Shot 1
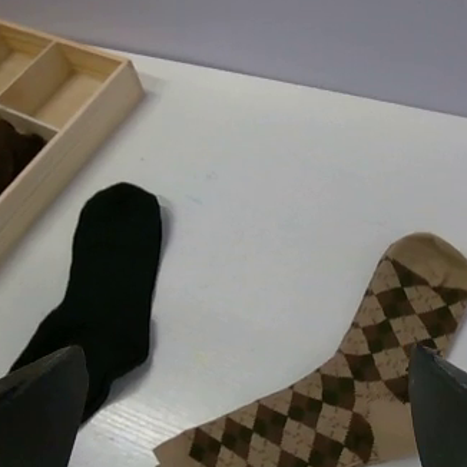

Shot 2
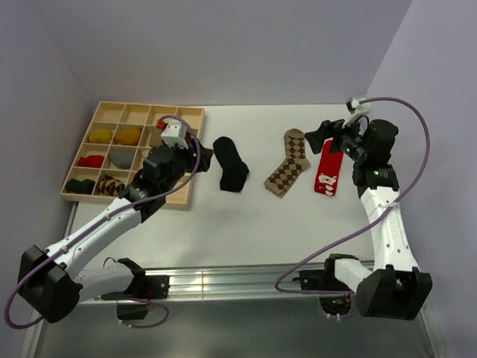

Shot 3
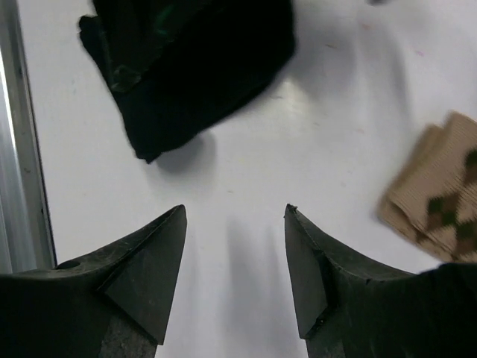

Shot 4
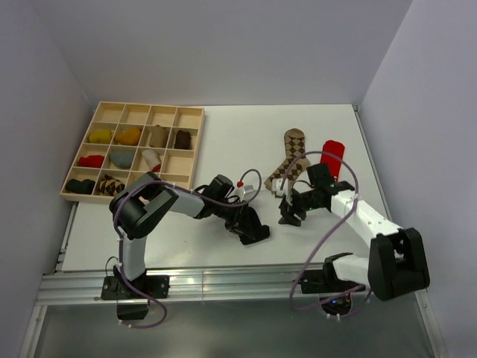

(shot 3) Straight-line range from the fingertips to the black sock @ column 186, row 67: 115 mm.
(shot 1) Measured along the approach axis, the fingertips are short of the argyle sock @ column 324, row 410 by 127 mm.
